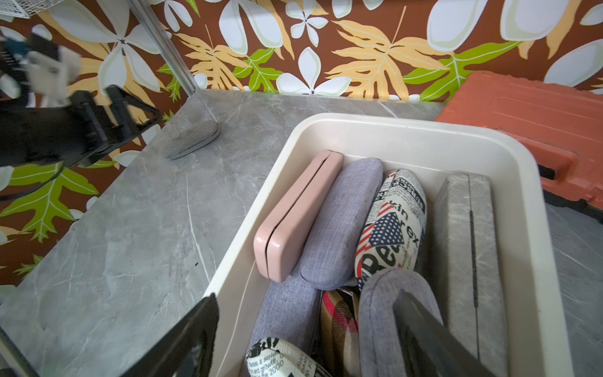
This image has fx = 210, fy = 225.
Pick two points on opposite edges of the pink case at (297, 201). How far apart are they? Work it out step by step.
Real size ≈ 15.3 cm
Opposite edges: (263, 275), (322, 150)
Size in the image = √((322 - 263)² + (275 - 150)²) = 138 px
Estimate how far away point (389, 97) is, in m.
0.540
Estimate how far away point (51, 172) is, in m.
0.505
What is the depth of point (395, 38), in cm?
43.6
